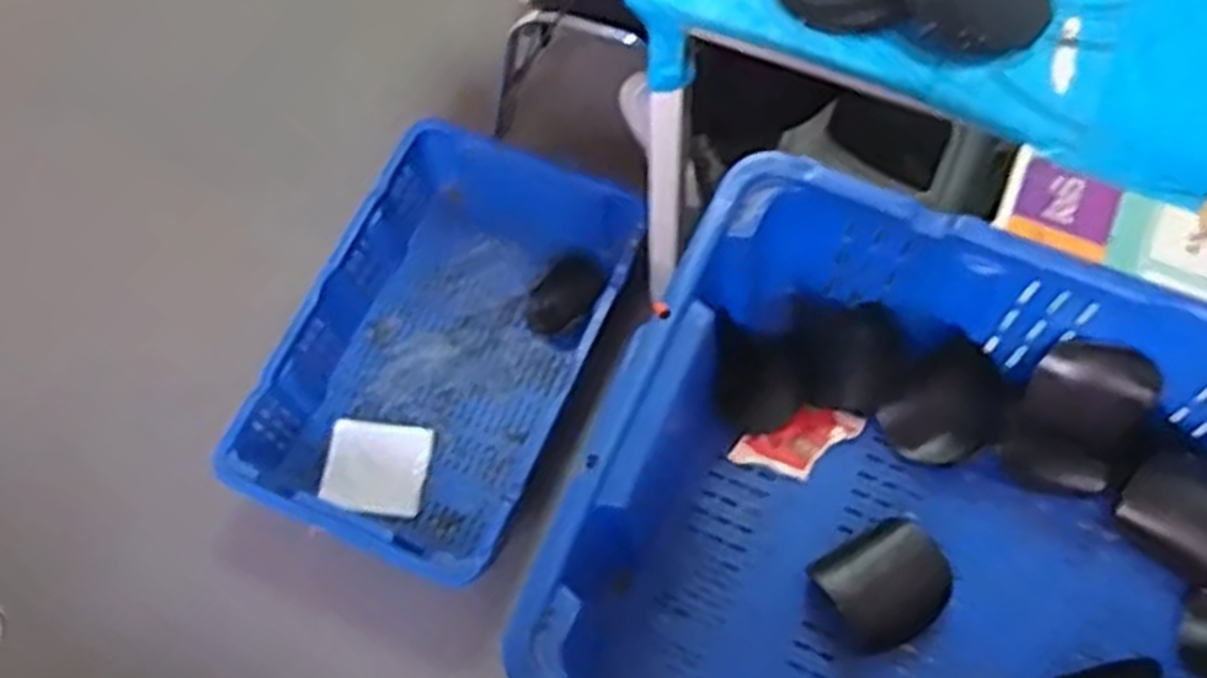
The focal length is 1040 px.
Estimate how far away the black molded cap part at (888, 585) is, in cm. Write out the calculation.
Edge pixels: (837, 615), (940, 547)
Actual size ≈ 9.3 cm
Apparent size = √((940 - 837)² + (615 - 547)²) = 123 px
Distance from the camera = focal length · actual size / apparent size = 1040 · 9.3 / 123 = 78.6 cm
